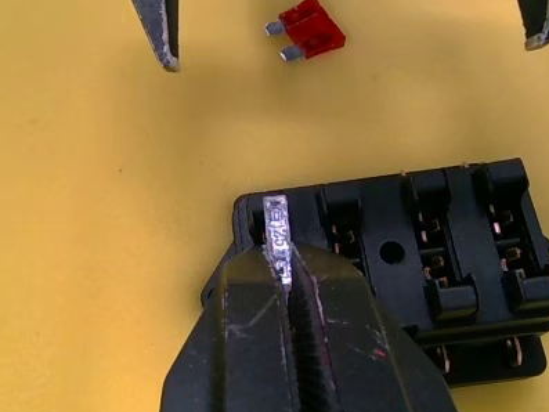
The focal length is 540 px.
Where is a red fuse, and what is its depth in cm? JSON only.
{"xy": [307, 24], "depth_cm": 15.6}
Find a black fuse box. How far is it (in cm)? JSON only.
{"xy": [448, 242], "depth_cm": 11.8}
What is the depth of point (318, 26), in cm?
15.6
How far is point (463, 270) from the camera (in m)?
0.115
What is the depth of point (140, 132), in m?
0.142
